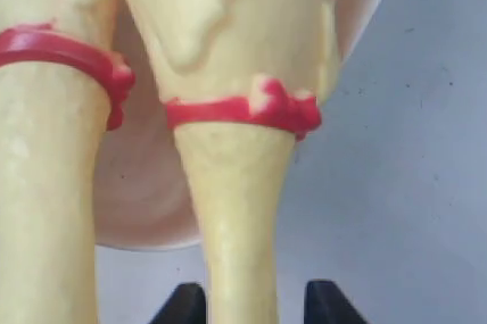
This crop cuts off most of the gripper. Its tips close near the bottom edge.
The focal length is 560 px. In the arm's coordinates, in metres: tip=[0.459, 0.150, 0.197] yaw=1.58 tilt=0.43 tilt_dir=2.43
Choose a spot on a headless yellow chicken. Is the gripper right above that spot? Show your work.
Headless yellow chicken: at (231, 0)
Spot straight below the gripper: (212, 281)
Error right in the picture ≈ 0.005 m
Error up in the picture ≈ 0.079 m
Picture right, in the arm's axes = (cos(yaw), sin(yaw)) = (cos(1.58), sin(1.58)) = (-0.009, 1.000)
Picture up, in the arm's axes = (-sin(yaw), cos(yaw)) = (-1.000, -0.009)
Move = error right * picture right + error up * picture up = 0.005 * (-0.009, 1.000) + 0.079 * (-1.000, -0.009) = (-0.079, 0.004) m
Target = tip + move = (0.459, 0.150) + (-0.079, 0.004) = (0.380, 0.154) m
Length of the move = sqrt((-0.079)^2 + 0.004^2) = 0.079 m
Lined up (within 0.02 m)? 0.079 >= 0.02, so no
